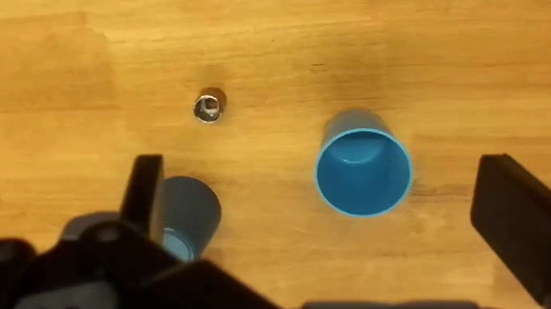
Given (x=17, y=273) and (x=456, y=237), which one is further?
(x=456, y=237)

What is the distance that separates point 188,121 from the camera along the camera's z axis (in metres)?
0.558

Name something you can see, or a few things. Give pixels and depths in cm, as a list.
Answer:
- light blue cup [362, 174]: 52.5 cm

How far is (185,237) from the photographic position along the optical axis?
0.513 metres

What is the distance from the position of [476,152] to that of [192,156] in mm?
265

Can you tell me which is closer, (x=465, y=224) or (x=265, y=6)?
(x=265, y=6)

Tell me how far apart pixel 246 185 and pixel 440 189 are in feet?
0.600

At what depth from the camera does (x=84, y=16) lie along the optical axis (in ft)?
1.725

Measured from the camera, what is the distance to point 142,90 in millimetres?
549

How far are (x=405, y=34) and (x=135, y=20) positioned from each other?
24.3 cm

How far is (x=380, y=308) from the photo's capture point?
0.101 m

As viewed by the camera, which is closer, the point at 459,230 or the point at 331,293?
the point at 459,230

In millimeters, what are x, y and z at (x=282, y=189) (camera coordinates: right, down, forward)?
(6, 34, 578)

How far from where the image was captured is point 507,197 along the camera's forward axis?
0.503 ft

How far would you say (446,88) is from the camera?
52.9cm

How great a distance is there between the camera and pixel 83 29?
53.1 centimetres

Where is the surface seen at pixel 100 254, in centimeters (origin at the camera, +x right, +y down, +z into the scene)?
(-3.3, 1.8, 10.7)

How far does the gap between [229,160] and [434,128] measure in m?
0.193
